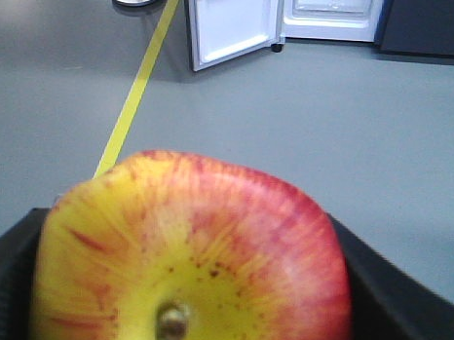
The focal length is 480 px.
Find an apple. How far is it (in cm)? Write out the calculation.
Pixel: (185, 262)
Edges: (36, 262), (344, 262)
Size in the image = 344 - 36 = 308 px
Actual size ≈ 6.0 cm
Depth = focal length × actual size / size in the image = 480 × 6.0 / 308 = 9.4 cm
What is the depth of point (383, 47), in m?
1.822
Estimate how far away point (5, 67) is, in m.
2.045
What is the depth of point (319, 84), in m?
1.791
